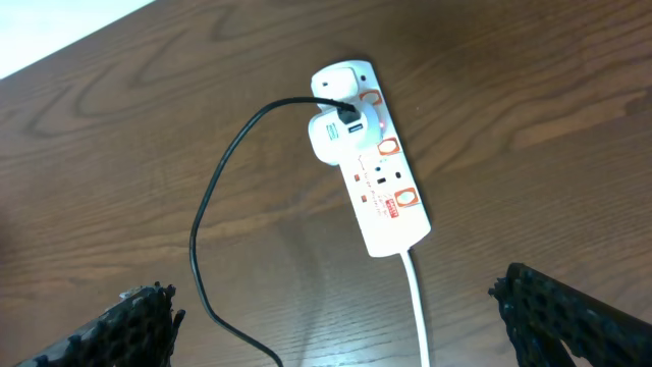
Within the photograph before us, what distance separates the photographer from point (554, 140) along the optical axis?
0.319 metres

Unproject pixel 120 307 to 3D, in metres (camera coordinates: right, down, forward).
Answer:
(-0.048, 0.030, 0.078)

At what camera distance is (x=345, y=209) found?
363 millimetres

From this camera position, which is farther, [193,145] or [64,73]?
[64,73]

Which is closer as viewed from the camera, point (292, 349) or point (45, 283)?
point (292, 349)

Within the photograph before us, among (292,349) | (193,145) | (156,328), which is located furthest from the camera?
(193,145)

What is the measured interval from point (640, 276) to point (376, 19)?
0.358 metres

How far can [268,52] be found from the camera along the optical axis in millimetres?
407

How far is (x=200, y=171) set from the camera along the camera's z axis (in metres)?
0.414

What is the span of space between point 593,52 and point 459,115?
13.6 cm

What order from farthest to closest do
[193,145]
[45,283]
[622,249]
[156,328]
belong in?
[45,283] → [193,145] → [622,249] → [156,328]

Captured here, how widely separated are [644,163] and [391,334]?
0.285 m

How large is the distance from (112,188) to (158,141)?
93 millimetres

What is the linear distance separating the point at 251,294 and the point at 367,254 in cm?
14.3

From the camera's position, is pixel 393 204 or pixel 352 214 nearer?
pixel 393 204

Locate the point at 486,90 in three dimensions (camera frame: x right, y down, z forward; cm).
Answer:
(16.9, -9.5, 34.0)

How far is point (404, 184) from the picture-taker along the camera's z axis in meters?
0.327

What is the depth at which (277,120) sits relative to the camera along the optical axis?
1.294 feet

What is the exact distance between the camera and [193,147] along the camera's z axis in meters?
0.420

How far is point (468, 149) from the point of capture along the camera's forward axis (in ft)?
1.109

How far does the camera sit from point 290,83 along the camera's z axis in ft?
1.296

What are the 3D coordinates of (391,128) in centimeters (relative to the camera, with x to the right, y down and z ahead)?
(7.0, -5.4, 33.9)

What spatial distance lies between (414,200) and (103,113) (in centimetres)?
43.9
